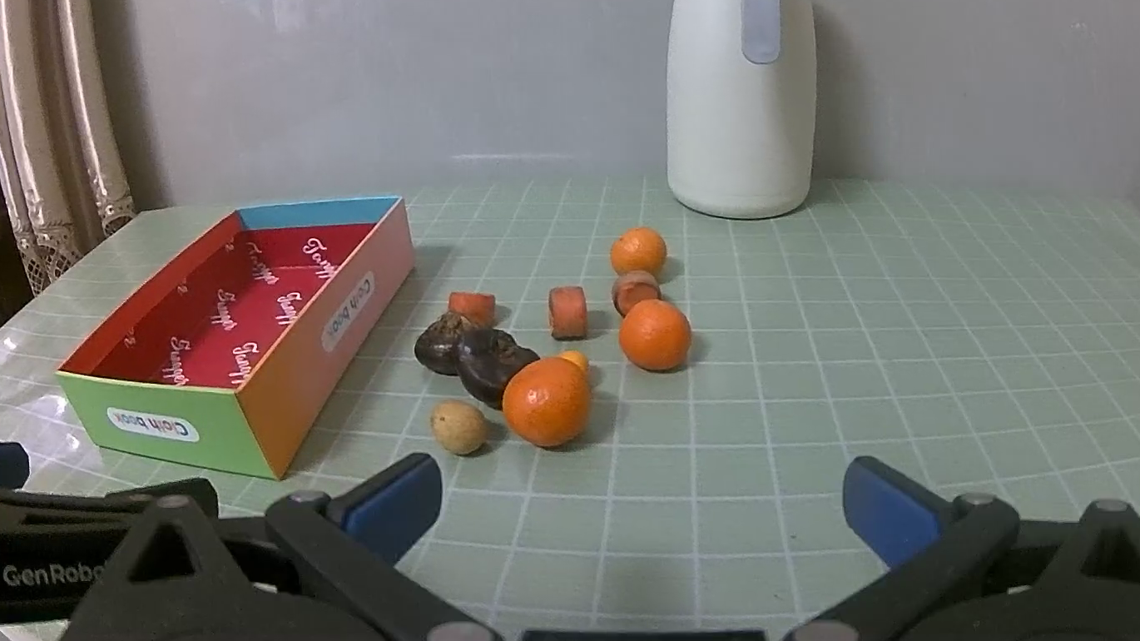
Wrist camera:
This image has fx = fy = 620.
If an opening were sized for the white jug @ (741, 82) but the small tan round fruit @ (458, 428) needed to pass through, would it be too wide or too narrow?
Too wide
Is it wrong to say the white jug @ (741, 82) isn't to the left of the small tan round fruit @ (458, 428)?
No
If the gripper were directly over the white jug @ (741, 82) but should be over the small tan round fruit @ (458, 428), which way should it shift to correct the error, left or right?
Left
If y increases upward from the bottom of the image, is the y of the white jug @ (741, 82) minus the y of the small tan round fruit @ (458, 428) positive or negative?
Positive
